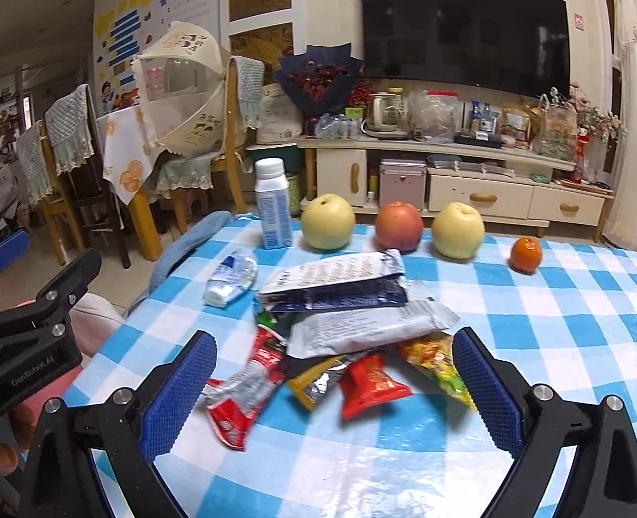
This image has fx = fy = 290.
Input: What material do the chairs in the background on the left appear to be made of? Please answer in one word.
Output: Wood
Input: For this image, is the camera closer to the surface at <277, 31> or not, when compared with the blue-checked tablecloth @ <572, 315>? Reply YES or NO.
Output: NO
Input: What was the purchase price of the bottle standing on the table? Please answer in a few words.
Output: The photo cannot show that.
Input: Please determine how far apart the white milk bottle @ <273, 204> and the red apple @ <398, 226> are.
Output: 18.0 centimetres
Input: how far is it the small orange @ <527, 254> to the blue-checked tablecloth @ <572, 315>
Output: 11.2 centimetres
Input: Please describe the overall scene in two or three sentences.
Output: A table in a home holds several pieces of fruit, a bottle and a pile of packets and wrappers, with two black gripper jaws reaching in from the sides. Behind it, a long cabinet crowded with household items stands beneath a large dark television. Chairs and another table are visible on the left.
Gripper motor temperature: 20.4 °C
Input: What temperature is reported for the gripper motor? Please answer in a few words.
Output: It is 20.4 °C.
